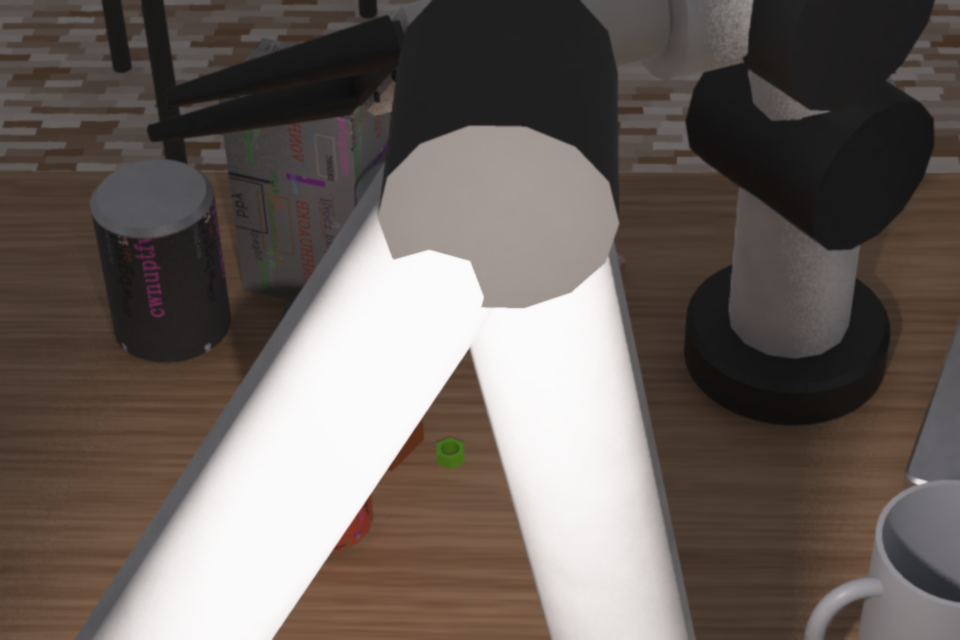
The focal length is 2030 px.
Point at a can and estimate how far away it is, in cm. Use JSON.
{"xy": [162, 260], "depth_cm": 120.5}
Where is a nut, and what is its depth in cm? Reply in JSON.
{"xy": [450, 447], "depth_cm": 120.3}
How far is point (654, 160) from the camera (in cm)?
279.6
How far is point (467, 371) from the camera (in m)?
1.256
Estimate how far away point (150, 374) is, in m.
1.260
